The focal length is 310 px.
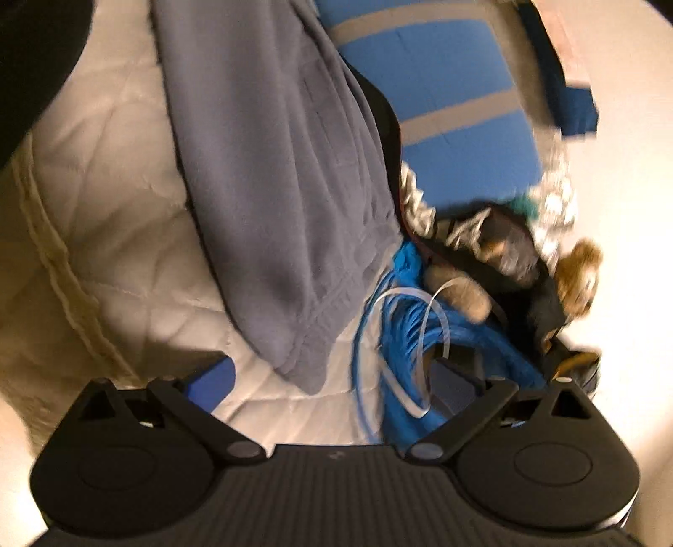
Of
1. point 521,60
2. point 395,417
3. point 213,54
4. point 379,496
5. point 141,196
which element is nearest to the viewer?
point 379,496

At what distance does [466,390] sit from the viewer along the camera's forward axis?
3.83 inches

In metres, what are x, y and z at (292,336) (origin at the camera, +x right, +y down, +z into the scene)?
(-0.025, 0.030, 0.179)

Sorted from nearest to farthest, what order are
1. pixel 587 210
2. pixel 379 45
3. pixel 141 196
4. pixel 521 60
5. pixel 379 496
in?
pixel 379 496 < pixel 141 196 < pixel 379 45 < pixel 521 60 < pixel 587 210

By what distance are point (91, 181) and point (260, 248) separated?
92 millimetres

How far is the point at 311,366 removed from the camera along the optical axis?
0.20 m

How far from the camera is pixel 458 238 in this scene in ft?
1.74

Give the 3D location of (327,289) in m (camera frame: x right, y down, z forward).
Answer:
(-0.005, 0.003, 0.212)

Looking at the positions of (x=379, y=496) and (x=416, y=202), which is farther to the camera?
(x=416, y=202)

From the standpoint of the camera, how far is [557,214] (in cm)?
64.8

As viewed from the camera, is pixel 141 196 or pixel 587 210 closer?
pixel 141 196

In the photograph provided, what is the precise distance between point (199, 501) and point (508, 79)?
28.41 inches

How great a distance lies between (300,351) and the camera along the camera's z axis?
0.19m

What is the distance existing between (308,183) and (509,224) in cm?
47.8

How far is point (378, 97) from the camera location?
446mm

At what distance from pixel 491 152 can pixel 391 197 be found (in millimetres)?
239

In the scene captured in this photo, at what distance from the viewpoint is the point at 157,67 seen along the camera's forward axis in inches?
4.54

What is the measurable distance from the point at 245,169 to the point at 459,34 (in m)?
0.56

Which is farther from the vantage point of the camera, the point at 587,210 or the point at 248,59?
the point at 587,210

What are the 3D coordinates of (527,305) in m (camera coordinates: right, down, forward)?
(0.338, 0.035, 0.472)

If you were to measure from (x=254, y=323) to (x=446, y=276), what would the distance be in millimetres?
394

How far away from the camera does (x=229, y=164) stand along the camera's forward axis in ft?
0.49

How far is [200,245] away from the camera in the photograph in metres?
0.14
